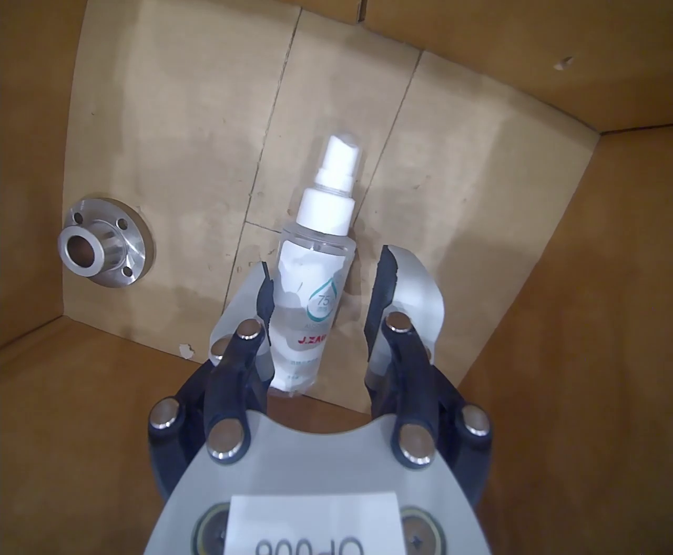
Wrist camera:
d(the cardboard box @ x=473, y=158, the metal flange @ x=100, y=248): 21.2 centimetres
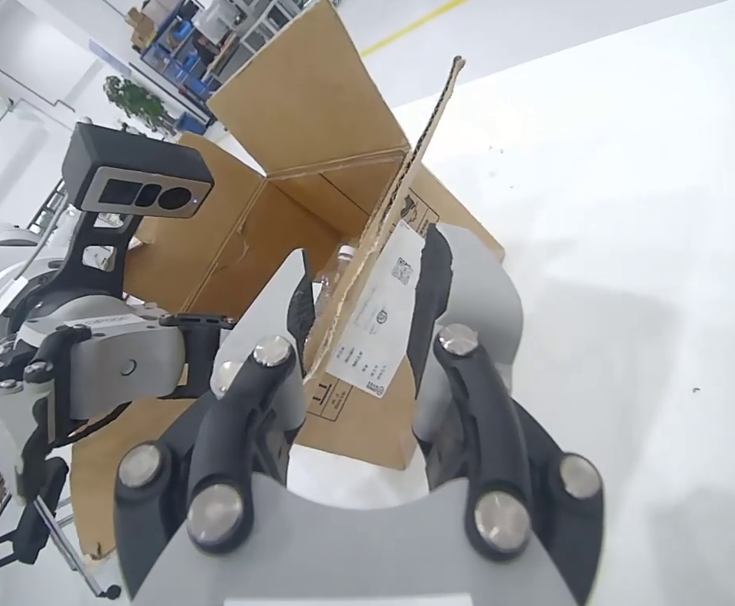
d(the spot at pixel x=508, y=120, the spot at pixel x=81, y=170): 45.8 centimetres
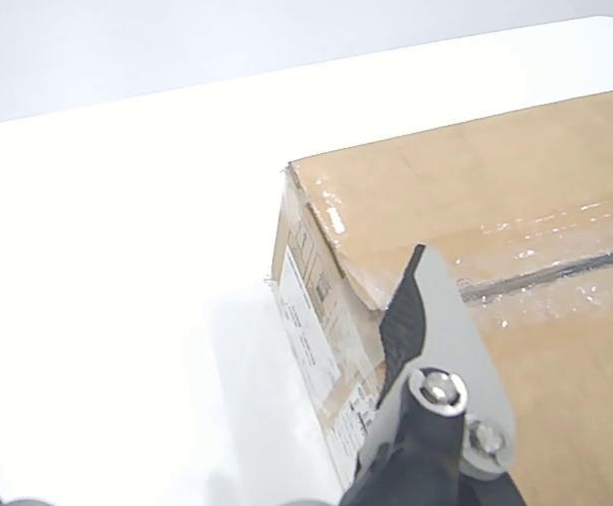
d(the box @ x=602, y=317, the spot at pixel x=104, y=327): 35.2 centimetres
